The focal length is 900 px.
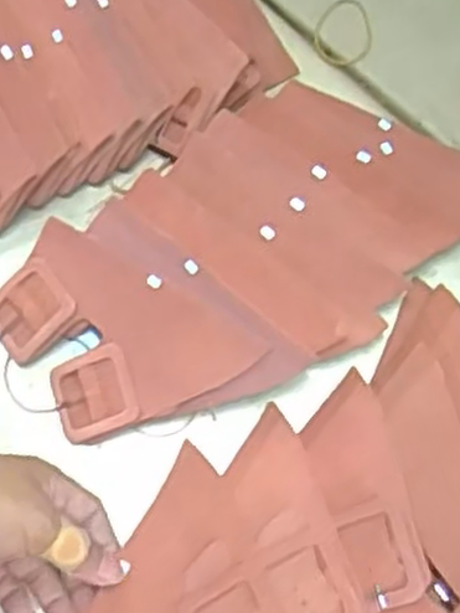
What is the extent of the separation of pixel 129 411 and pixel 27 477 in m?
0.072

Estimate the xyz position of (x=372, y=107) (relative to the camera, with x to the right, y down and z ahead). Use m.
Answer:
(0.092, -0.129, 0.574)

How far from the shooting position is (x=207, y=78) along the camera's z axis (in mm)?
538

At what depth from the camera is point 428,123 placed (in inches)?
22.49

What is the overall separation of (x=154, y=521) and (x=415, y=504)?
13.8 centimetres

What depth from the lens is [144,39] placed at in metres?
0.554

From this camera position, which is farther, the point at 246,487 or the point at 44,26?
the point at 44,26

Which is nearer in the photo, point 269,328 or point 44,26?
point 269,328

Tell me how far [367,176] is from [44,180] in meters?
0.196

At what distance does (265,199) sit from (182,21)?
132 mm

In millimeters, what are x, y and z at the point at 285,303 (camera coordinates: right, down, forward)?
(31, -2, 502)

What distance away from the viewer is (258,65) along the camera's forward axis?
0.572 m

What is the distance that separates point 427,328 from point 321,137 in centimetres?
13.0

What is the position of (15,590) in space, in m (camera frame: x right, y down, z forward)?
(-0.113, 0.148, 0.487)

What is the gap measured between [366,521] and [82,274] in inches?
8.20

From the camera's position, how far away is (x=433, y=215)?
0.534 metres

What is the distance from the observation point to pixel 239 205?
0.519 meters

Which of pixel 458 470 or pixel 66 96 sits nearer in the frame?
pixel 458 470

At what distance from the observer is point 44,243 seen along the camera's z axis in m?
0.532

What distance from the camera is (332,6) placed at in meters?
0.590

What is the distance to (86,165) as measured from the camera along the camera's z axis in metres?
0.550
